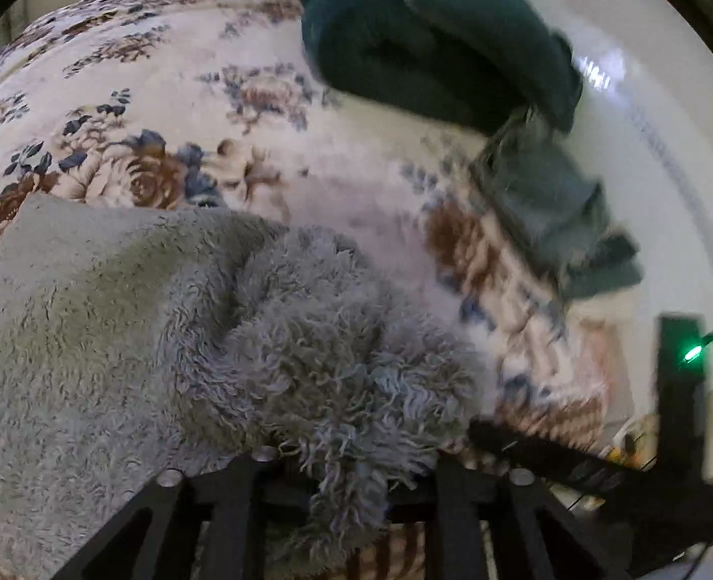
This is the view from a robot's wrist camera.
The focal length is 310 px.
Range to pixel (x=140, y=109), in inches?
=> 11.9 in
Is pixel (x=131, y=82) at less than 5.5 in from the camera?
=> No
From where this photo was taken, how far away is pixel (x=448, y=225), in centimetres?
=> 40.1 cm
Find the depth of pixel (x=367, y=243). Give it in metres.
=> 0.336 m
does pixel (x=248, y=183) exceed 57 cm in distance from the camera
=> No
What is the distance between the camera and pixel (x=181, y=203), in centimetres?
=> 27.4 cm
